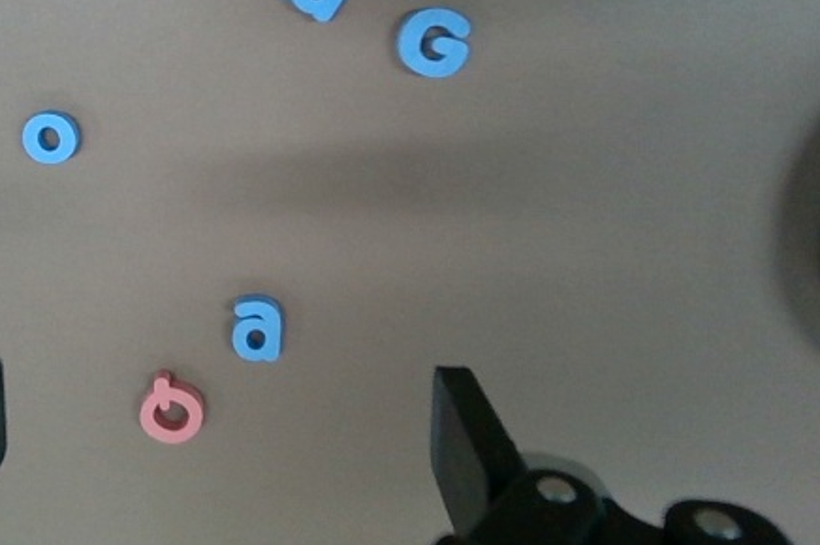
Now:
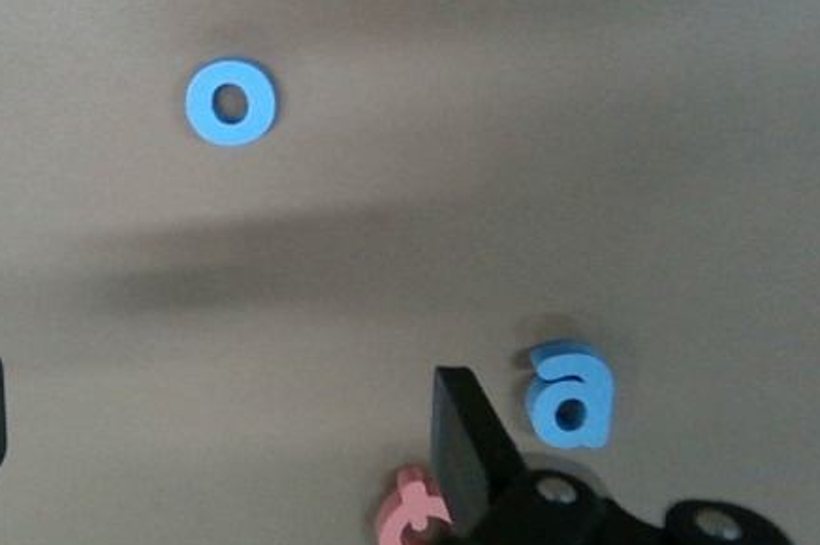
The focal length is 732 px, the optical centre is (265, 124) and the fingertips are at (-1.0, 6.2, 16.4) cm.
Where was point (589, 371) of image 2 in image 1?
[266, 313]
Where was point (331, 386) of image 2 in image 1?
[112, 315]
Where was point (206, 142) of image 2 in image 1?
[32, 160]
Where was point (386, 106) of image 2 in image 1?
[144, 148]
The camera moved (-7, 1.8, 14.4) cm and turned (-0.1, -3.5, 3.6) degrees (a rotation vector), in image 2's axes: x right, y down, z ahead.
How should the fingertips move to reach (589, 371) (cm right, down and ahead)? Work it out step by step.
Same point in image 1: (266, 313)
Lens distortion: small
Corrected for the turn = (266, 313) rotated by (0.1, 3.5, -3.6) degrees = (323, 310)
Disparity in x = 323 - 589 = -266 px
Pixels from centre = 323 - 265 = 58 px
Depth = (focal length × move right - pixels from centre × move ahead) / disparity = (732 × (-7) - 58 × 14.4) / (-266) = (-5124 - 835.2) / (-266) = -5959.2 / (-266) = 22.4 cm
Right of the camera = (x - centre x) × depth / focal length = (589 - 265) × 22.4 / 732 = 9.9 cm
Down from the camera = (y - centre y) × depth / focal length = (371 - 124) × 22.4 / 732 = 7.6 cm
From the fingertips = (right, down, depth) - fingertips = (9.9, 7.6, 22.4) - (-1.0, 6.2, 16.4) = (10.9, 1.4, 6.0) cm
Would closing now pinch that exact spot? no
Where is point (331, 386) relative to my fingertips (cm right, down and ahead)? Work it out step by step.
Same point in image 1: (112, 315)
Lens distortion: small
Corrected for the turn = (112, 315) rotated by (0.1, 3.5, -3.6) degrees = (170, 319)
Disparity in x = 170 - 331 = -161 px
Pixels from centre = 170 - 265 = -95 px
Depth = (focal length × move right - pixels from centre × move ahead) / disparity = (732 × (-7) - (-95) × 14.4) / (-161) = (-5124 - (-1368)) / (-161) = -3756 / (-161) = 23.3 cm
Right of the camera = (x - centre x) × depth / focal length = (331 - 265) × 23.3 / 732 = 2.1 cm
Down from the camera = (y - centre y) × depth / focal length = (386 - 124) × 23.3 / 732 = 8.3 cm
From the fingertips = (right, down, depth) - fingertips = (2.1, 8.3, 23.3) - (-1.0, 6.2, 16.4) = (3.1, 2.1, 6.9) cm
Would closing now pinch that exact spot? no
